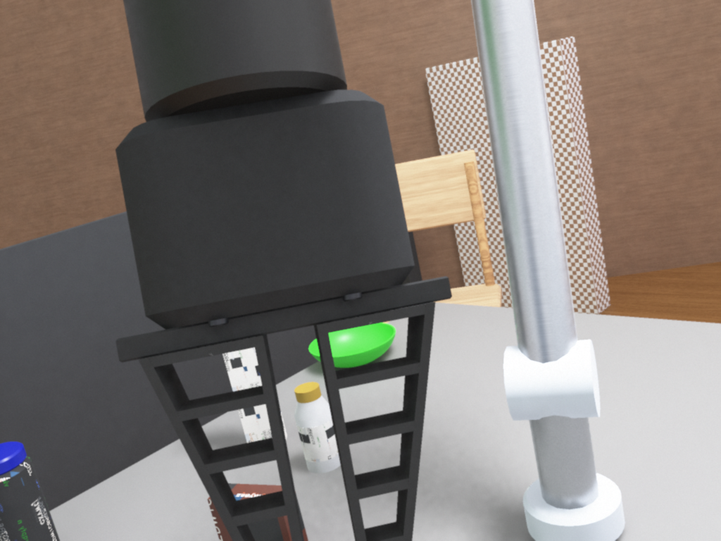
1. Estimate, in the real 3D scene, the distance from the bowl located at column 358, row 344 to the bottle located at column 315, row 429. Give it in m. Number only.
0.40
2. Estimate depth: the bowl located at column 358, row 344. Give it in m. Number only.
1.26
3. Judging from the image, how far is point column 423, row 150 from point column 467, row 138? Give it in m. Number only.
0.31
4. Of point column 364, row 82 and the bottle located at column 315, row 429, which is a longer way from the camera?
point column 364, row 82
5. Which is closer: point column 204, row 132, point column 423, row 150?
point column 204, row 132
